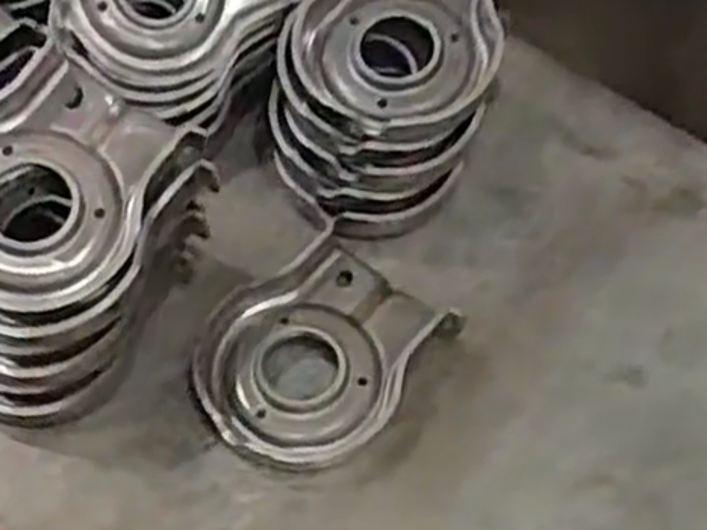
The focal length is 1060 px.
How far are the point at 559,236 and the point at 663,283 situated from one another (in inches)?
2.39

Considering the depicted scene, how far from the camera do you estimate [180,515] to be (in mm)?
503

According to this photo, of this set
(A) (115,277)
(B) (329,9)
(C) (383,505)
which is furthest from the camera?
(B) (329,9)

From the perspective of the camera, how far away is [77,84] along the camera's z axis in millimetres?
508

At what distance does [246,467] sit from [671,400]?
0.722 ft

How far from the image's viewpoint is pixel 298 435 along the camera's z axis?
1.705 feet

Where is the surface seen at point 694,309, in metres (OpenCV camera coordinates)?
(0.180, 0.024, 0.583)

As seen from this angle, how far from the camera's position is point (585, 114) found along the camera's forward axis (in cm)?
65.5

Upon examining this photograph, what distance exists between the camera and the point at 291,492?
20.04 inches

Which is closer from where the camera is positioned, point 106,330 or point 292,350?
point 106,330

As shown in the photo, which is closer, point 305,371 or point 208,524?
point 208,524

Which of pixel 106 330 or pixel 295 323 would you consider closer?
pixel 106 330

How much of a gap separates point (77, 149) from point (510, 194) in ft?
0.83

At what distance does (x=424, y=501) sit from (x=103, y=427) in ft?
0.54

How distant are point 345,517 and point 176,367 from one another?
0.12m

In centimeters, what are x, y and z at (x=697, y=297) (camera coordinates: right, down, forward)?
(18.3, 1.8, 58.7)

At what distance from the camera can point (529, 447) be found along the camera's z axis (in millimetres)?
535

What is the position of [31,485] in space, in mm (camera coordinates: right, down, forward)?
(-160, 109, 511)

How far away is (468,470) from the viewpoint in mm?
526

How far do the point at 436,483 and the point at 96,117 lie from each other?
243mm

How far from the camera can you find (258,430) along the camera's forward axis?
1.706ft

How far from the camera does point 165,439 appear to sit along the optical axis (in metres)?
0.52

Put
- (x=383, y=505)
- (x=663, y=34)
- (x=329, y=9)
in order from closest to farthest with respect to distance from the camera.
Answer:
(x=383, y=505) < (x=329, y=9) < (x=663, y=34)
